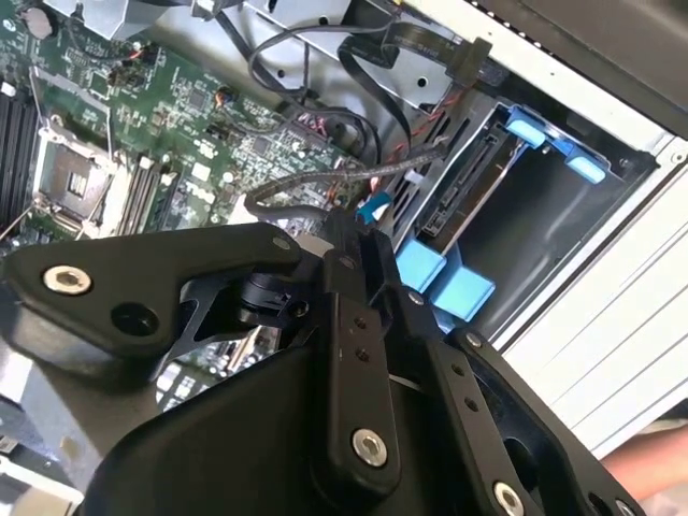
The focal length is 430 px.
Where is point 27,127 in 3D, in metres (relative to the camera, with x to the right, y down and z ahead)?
(-0.265, -0.108, 0.353)

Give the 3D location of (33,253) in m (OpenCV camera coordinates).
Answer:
(-0.051, -0.001, 0.070)

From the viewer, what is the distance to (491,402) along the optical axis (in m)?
0.107

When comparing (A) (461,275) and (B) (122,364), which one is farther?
(A) (461,275)

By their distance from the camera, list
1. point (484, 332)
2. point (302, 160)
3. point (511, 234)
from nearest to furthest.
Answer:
1. point (484, 332)
2. point (511, 234)
3. point (302, 160)

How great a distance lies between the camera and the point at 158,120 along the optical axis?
341 mm

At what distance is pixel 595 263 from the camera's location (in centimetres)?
35.9

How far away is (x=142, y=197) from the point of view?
35.9 centimetres

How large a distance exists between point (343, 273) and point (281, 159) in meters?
0.246

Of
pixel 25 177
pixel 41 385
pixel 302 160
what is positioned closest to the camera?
pixel 41 385

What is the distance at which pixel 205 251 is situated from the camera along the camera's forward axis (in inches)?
3.67

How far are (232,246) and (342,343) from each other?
0.117 ft

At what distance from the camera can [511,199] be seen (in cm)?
28.8

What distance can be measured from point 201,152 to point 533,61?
0.266m

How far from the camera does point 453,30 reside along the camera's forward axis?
0.156 metres

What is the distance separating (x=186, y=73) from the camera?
12.72 inches

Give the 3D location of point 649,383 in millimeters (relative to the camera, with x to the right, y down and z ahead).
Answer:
(296, 122, 406)

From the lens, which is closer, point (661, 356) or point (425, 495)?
point (425, 495)

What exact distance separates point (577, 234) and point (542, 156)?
0.093 meters

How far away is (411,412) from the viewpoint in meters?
0.087

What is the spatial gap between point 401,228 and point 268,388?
0.541 feet

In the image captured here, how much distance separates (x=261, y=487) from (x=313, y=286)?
0.058 m
